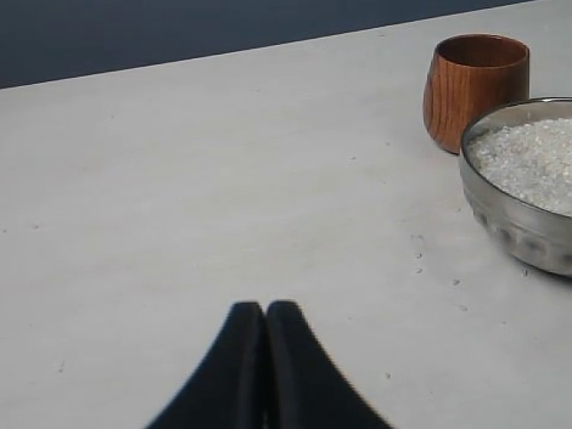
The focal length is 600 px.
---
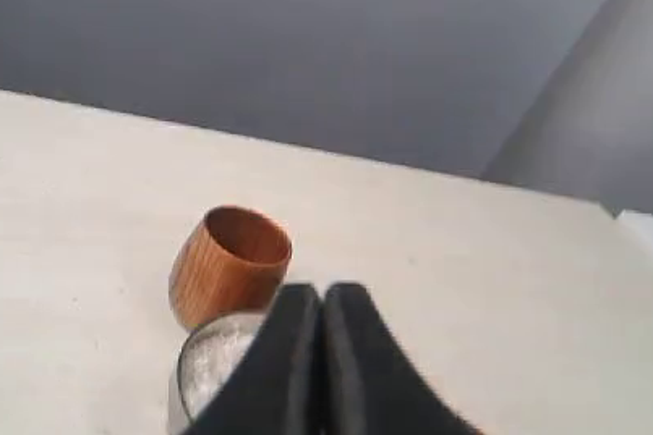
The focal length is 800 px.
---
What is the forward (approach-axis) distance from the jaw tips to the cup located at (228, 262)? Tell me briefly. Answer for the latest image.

360 millimeters from the fingertips.

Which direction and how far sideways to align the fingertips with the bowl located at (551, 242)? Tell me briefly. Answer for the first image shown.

Just about 153 millimeters right.

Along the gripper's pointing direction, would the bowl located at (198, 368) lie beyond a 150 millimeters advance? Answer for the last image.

Yes.

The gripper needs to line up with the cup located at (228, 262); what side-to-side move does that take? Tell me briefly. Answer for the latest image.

My estimate is 56 millimeters left.

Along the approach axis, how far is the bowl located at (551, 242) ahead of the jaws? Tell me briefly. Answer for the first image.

Roughly 186 millimeters ahead of the tips.

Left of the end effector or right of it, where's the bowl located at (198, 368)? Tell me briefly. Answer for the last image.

The answer is left.

